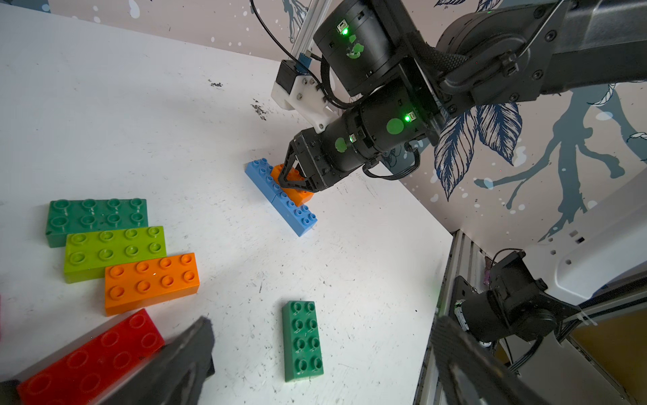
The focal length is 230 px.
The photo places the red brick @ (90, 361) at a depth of 14.6cm.
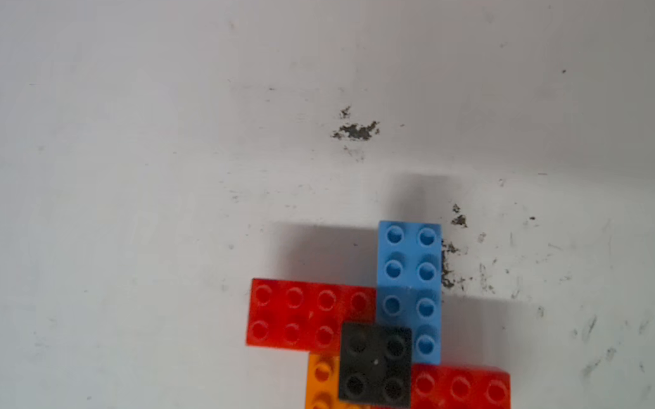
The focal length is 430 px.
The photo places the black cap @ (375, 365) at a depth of 18.8cm.
